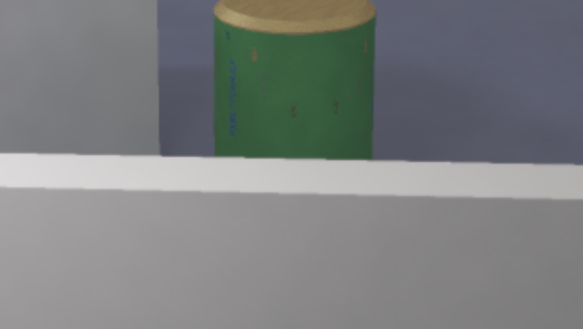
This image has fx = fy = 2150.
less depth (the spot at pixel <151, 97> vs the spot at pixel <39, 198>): the spot at pixel <39, 198>
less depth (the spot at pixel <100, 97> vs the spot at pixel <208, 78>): the spot at pixel <100, 97>
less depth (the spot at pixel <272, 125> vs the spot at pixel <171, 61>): the spot at pixel <272, 125>
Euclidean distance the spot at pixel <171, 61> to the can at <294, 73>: 0.313 metres
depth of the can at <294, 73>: 0.960 metres
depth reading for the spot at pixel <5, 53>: 1.018 metres
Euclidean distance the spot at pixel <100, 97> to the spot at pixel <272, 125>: 0.123 metres
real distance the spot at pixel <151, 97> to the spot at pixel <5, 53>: 0.089 metres
